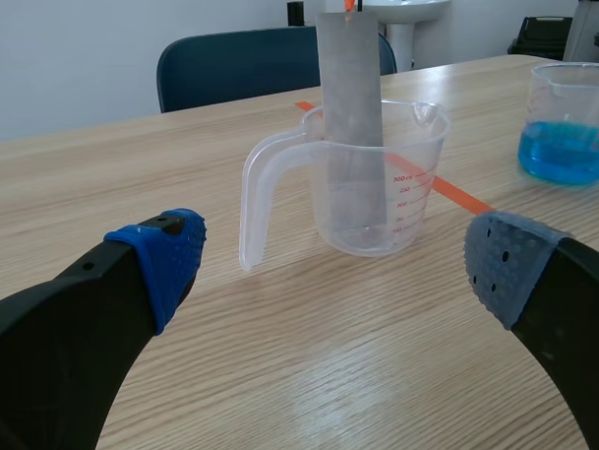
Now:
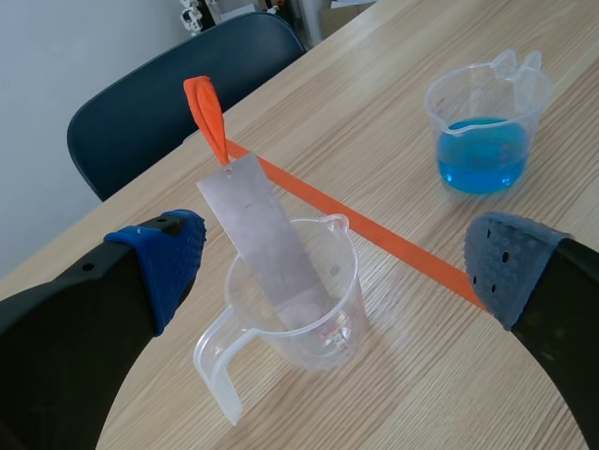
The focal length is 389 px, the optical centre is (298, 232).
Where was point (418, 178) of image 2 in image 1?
[492, 162]
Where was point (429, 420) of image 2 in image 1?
[471, 326]
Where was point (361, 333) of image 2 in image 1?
[414, 231]
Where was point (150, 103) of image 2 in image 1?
[245, 61]
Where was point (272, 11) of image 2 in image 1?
hidden
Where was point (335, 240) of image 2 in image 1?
[422, 126]
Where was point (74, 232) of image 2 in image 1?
[133, 122]
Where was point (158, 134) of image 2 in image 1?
[240, 89]
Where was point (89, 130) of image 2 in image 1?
[184, 58]
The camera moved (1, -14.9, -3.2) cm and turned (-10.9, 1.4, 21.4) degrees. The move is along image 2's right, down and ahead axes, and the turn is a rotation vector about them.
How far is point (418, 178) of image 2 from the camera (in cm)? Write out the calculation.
Match in image 1: (492, 162)
Lens distortion: small
With the camera's turn undone = (492, 162) rotated by (10.9, -1.4, -21.4) degrees = (439, 15)
Shift in y = 15 - 178 = -163 px
Pixels from centre = 15 - 232 = -217 px
Depth = (focal length · move down - pixels from centre · move ahead) / shift = (389 · (-14.9) - (-217) · (-3.2)) / (-163) = (-5796.1 - 694.4) / (-163) = -6490.5 / (-163) = 39.8 cm
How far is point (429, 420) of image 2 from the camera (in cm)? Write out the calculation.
Match in image 1: (471, 326)
Lens distortion: small
With the camera's turn undone = (471, 326) rotated by (10.9, -1.4, -21.4) degrees = (466, 186)
Shift in y = 186 - 420 = -234 px
Pixels from centre = 186 - 232 = -46 px
Depth = (focal length · move down - pixels from centre · move ahead) / shift = (389 · (-14.9) - (-46) · (-3.2)) / (-234) = (-5796.1 - 147.2) / (-234) = -5943.3 / (-234) = 25.4 cm
